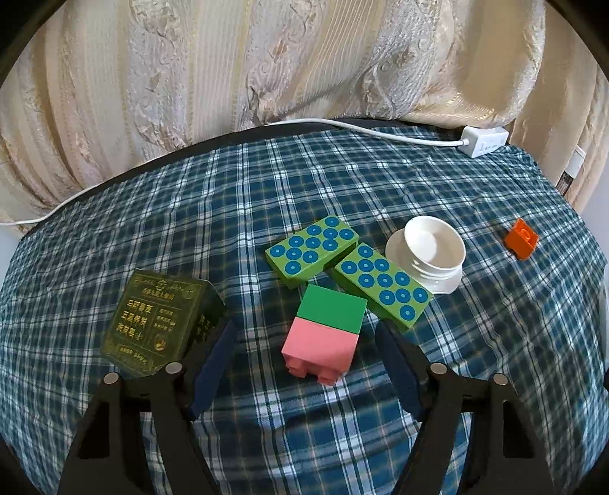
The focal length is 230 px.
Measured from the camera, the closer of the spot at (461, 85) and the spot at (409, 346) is the spot at (409, 346).
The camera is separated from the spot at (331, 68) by 8.9in.
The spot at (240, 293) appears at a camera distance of 5.9in.
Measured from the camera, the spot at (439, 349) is 4.8in away.
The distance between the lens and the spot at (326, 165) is 9.3in.
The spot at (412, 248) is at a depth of 5.7in.
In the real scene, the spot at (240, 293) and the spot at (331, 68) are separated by 11.1in, point to point.
